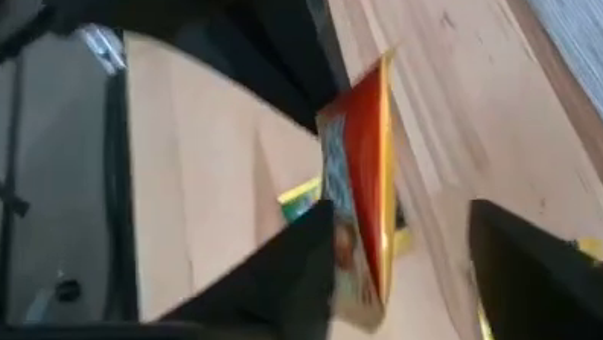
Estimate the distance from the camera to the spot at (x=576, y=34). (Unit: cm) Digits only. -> 25.7
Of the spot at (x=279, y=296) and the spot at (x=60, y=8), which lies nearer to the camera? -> spot at (x=279, y=296)
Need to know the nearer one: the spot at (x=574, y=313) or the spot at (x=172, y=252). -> spot at (x=574, y=313)
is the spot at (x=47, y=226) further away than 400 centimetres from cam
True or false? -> false
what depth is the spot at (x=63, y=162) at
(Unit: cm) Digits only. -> 192.2
